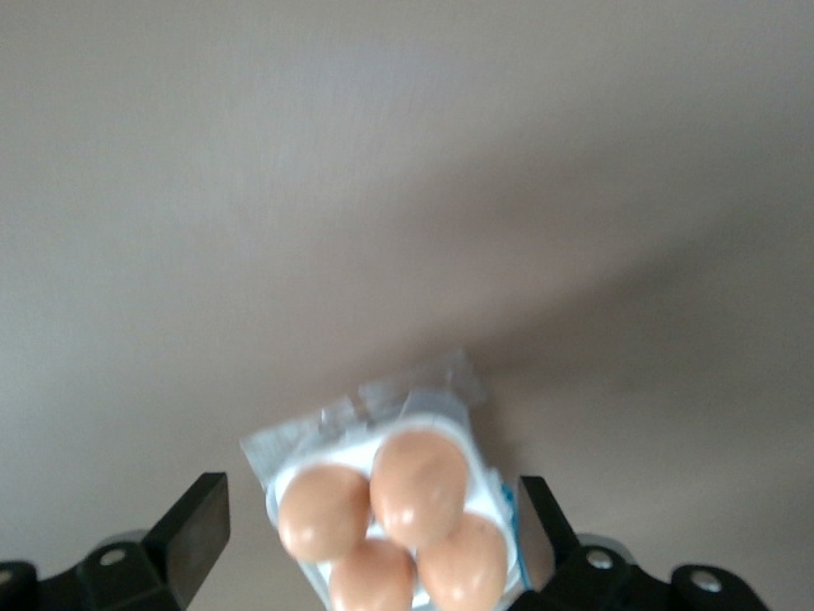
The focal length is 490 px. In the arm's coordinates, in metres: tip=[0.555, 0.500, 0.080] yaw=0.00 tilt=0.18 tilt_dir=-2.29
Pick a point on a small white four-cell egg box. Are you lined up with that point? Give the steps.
Small white four-cell egg box: at (382, 509)
Spot straight below the gripper: (407, 384)
Offset right in the picture ≈ -0.005 m
Offset up in the picture ≈ -0.034 m
Picture right, in the arm's axes = (cos(yaw), sin(yaw)) = (cos(0.00), sin(0.00)) = (1.000, 0.000)
Picture up, in the arm's axes = (-sin(yaw), cos(yaw)) = (0.000, 1.000)
Move = offset right * picture right + offset up * picture up = -0.005 * (1.000, 0.000) + (-0.034) * (0.000, 1.000) = (-0.005, -0.034) m
Target = tip + move = (0.555, 0.500) + (-0.005, -0.034) = (0.550, 0.466) m
Length of the move = sqrt((-0.005)^2 + (-0.034)^2) = 0.034 m
Lined up (within 0.02 m)? 0.034 >= 0.02, so no
